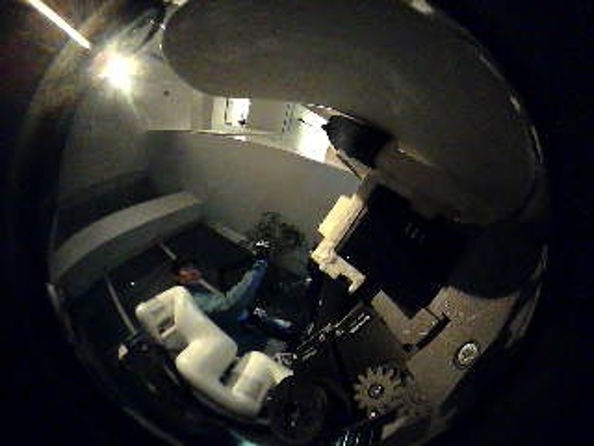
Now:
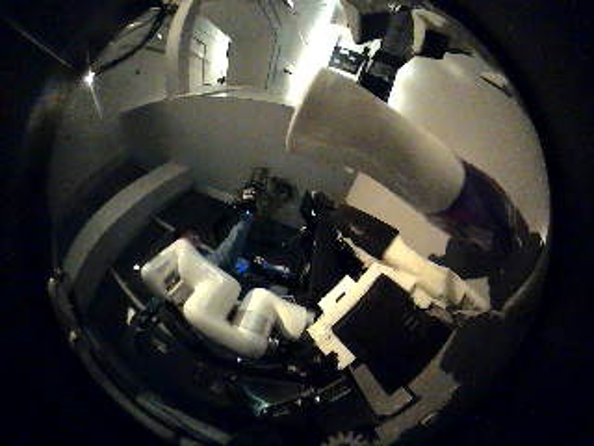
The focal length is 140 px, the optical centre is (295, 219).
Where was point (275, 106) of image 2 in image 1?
[288, 154]
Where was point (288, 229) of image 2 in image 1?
[292, 276]
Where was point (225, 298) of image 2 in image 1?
[220, 359]
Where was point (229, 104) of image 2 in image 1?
[245, 147]
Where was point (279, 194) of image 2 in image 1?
[286, 240]
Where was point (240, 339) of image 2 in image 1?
[233, 401]
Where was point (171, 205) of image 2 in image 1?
[179, 233]
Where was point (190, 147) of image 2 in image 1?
[205, 182]
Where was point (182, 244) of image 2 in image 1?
[181, 290]
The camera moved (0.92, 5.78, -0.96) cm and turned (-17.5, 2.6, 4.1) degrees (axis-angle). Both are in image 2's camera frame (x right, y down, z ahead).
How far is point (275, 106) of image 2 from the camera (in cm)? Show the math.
Match in image 1: (288, 154)
Lens distortion: too large to triangulate
Depth ≈ 139.8 cm
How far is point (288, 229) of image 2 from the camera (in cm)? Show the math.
Match in image 1: (292, 276)
Lens distortion: small
With the camera's turn undone = (292, 276) rotated by (17.5, -2.6, -4.1) degrees = (288, 231)
Shift in y = 231 - 229 = 2 px, too small to triangulate
Depth ≈ 261.0 cm
